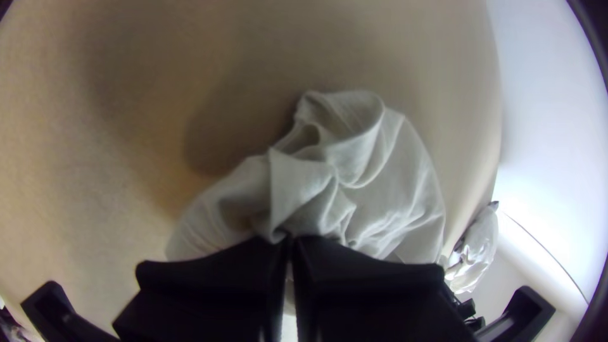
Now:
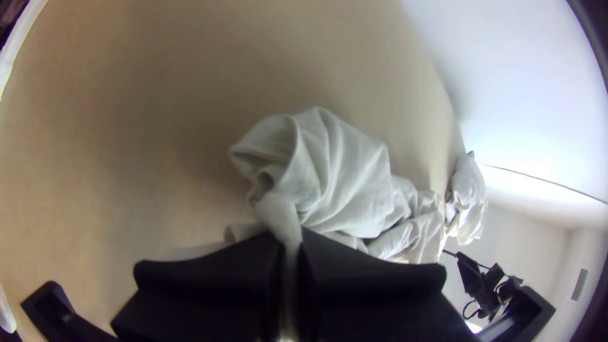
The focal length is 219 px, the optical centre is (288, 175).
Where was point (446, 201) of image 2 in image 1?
[455, 249]
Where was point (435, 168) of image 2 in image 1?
[458, 222]
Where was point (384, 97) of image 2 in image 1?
[444, 160]
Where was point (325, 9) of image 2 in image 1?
[418, 25]
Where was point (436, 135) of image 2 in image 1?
[474, 191]
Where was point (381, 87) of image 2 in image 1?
[446, 147]
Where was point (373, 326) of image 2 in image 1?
on the gripper
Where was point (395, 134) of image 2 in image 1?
hidden
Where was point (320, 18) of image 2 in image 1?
[407, 38]
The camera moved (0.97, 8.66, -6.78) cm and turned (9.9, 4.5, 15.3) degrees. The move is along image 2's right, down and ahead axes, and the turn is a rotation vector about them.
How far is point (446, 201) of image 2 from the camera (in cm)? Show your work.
In image 1: (455, 249)
Lens distortion: too large to triangulate
Depth by eye ≈ 54.9 cm
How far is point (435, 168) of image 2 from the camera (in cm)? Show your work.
In image 1: (458, 222)
Lens distortion: too large to triangulate
Depth by eye ≈ 44.6 cm
